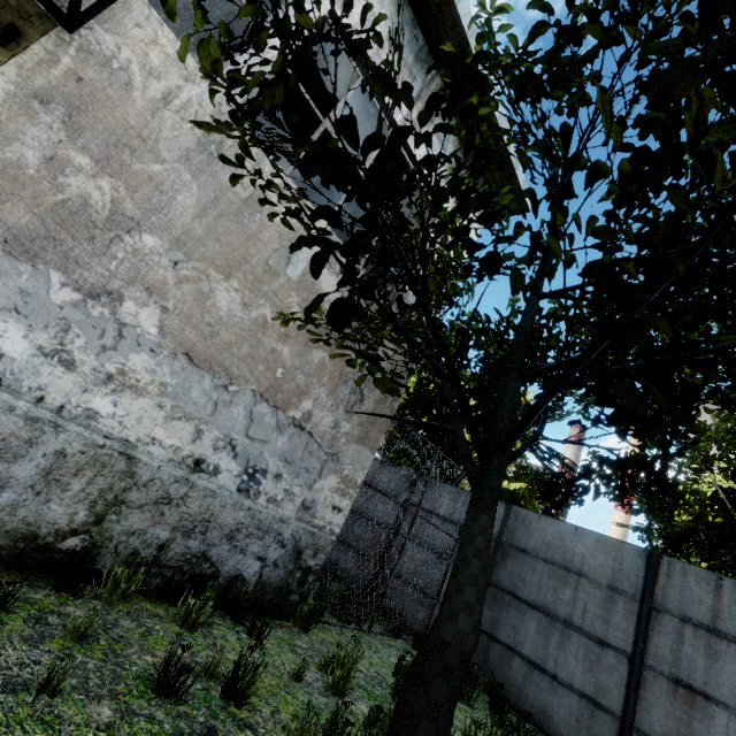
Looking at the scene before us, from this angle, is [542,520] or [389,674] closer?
[389,674]

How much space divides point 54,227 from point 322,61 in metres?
7.62

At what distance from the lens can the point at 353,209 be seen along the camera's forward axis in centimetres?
1180

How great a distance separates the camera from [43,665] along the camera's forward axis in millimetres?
2570

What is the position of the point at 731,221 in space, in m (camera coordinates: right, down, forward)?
(3.21, -1.29, 3.25)

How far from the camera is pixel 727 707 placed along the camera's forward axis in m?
5.65

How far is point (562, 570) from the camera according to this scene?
7.77m

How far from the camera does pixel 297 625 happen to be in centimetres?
561

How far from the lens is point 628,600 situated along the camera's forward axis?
6930 millimetres

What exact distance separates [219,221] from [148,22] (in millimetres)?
2029

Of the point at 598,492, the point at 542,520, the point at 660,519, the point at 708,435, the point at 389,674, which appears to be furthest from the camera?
the point at 660,519

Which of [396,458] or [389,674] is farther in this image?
[396,458]

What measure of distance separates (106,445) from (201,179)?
320 centimetres

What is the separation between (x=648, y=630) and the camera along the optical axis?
656 centimetres

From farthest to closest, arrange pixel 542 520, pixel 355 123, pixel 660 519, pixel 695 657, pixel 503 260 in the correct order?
pixel 660 519
pixel 542 520
pixel 695 657
pixel 503 260
pixel 355 123

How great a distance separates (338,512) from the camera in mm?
6258

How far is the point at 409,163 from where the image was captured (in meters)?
7.18

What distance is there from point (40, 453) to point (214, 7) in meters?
10.3

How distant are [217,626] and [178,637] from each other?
0.75 metres

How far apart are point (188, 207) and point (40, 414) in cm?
265

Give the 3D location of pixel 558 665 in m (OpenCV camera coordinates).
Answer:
(3.64, 5.69, 7.05)

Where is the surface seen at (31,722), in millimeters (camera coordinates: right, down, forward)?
(-1953, 2060, 2137)
